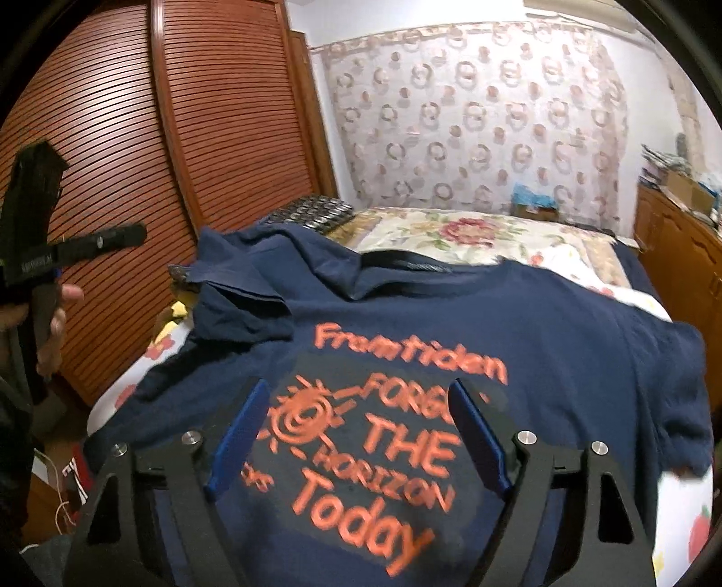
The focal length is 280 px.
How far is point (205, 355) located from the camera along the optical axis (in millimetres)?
271

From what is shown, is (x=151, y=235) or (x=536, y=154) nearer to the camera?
(x=151, y=235)

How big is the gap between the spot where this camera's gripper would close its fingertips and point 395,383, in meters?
0.10

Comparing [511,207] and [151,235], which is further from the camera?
[511,207]

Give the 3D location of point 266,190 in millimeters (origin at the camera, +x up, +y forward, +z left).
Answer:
(483, 1043, 385)

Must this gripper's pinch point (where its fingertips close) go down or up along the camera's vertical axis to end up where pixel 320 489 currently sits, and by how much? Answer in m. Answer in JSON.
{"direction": "down", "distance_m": 0.081}

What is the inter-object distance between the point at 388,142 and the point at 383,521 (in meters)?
2.24

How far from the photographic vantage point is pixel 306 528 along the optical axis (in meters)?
0.13

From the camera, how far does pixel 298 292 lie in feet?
1.03

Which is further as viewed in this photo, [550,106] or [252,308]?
[550,106]

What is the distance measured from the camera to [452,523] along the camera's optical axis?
119 millimetres

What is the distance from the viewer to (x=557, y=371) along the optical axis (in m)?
0.18

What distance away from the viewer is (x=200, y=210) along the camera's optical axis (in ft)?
2.60

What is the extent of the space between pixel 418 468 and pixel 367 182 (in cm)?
230.7

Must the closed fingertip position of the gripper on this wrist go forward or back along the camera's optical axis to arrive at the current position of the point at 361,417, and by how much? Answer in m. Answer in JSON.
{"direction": "forward", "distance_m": 0.069}

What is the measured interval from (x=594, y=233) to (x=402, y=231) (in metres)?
0.99

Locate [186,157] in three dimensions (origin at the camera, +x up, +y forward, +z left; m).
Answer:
(0.490, 0.690, 0.567)

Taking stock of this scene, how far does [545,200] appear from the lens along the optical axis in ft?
4.82

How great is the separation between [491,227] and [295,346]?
1.15 m

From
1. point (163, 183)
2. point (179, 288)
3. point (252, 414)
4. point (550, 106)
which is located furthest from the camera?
point (550, 106)

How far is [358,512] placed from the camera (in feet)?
0.45

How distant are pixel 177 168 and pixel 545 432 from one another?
1.03 meters

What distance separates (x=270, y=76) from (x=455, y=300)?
4.131ft

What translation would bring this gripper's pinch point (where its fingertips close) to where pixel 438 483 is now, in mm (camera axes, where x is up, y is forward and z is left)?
(-73, 14, -48)

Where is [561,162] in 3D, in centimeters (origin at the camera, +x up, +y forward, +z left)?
(98.3, 133.8, -137.0)

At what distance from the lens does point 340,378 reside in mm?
234

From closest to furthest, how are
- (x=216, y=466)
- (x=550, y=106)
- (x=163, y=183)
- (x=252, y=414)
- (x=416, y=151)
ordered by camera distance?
(x=216, y=466) < (x=252, y=414) < (x=163, y=183) < (x=550, y=106) < (x=416, y=151)
